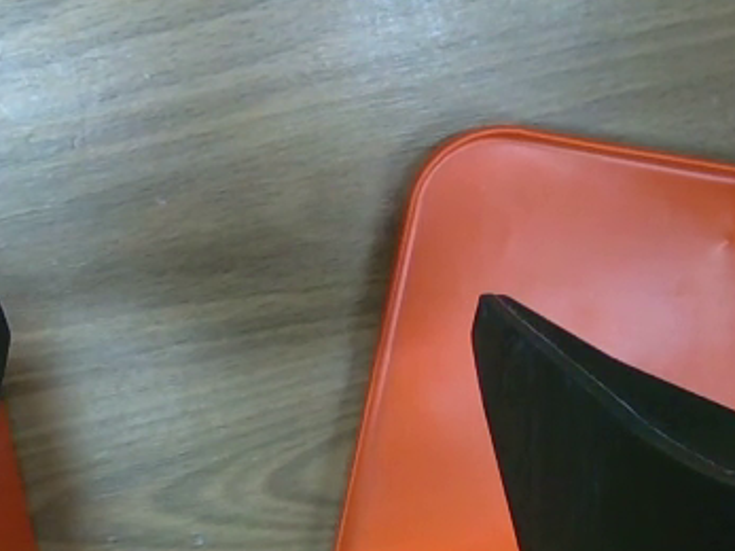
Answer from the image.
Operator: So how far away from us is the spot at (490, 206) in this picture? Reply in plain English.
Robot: Approximately 209 millimeters.
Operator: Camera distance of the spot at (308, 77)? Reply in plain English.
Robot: About 197 millimeters from the camera.
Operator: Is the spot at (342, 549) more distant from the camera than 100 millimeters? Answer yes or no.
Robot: yes
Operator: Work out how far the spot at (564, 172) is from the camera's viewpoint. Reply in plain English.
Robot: I'd say 209 millimeters.
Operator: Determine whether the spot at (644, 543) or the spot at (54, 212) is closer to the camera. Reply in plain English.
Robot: That's the spot at (644, 543).
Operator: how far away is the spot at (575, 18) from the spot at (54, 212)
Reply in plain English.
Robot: 135 millimeters or so.
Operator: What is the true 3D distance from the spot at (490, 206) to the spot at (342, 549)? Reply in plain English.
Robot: ~97 millimeters
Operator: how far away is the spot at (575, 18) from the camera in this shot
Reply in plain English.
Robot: The depth is 203 millimeters.
